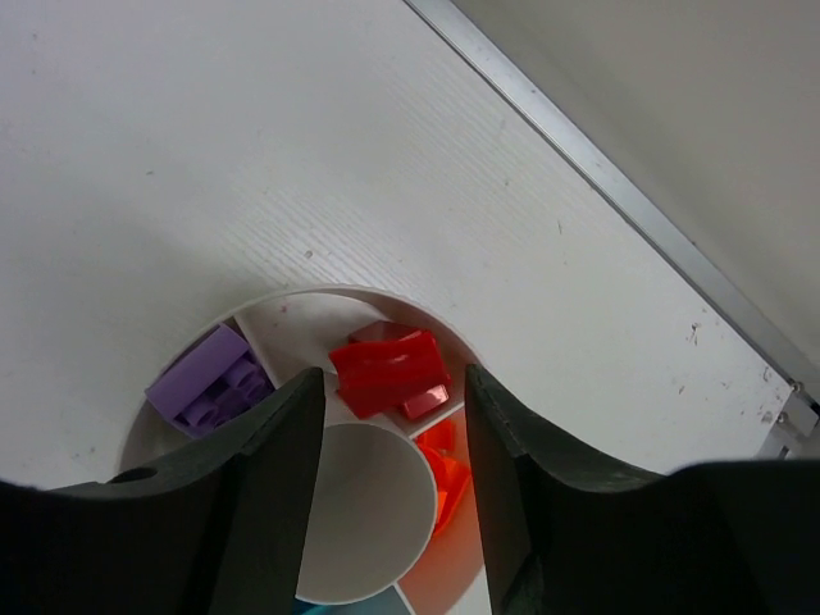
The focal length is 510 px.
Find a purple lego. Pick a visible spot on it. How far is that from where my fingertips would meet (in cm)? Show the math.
Where the fingertips would meet: pixel (394, 376), depth ≈ 14.9 cm
Purple lego: pixel (218, 381), depth ≈ 15.8 cm
Forward = object depth − fingertip depth = 15.8 − 14.9 = 0.9 cm
Right of the fingertips ≈ -5.6 cm
Down from the fingertips ≈ 0.3 cm
Straight-line distance = √(forward² + right² + down²) = √(0.9² + (-5.6)² + 0.3²) = 5.7 cm
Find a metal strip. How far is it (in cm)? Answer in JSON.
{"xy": [451, 24], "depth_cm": 29.9}
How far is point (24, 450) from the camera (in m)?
0.238
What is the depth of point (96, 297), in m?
0.244
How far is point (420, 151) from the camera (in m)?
0.290
